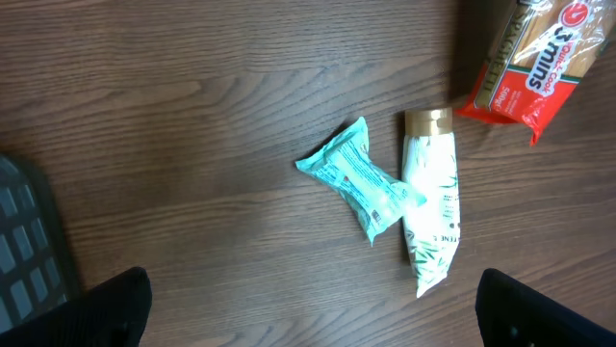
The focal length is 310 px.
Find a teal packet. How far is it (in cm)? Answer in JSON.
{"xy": [379, 197], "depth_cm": 32.9}
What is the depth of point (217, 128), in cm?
32.8
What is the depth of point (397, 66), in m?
0.347
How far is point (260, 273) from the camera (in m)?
0.360
